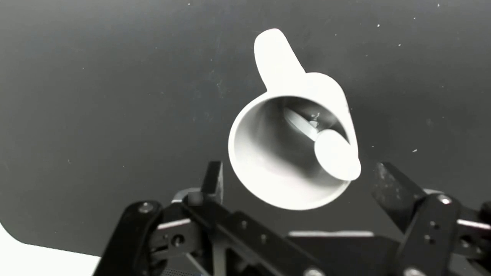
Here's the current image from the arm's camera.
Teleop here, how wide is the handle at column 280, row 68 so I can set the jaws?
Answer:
That'd be about 2.8 cm.
